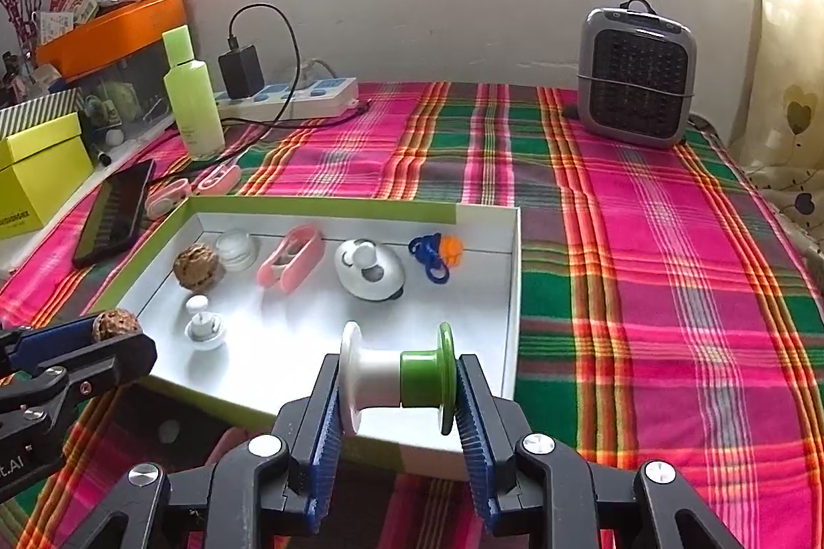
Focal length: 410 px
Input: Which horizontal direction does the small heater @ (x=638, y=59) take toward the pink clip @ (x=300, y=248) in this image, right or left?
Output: left
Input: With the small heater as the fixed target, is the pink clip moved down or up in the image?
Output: up
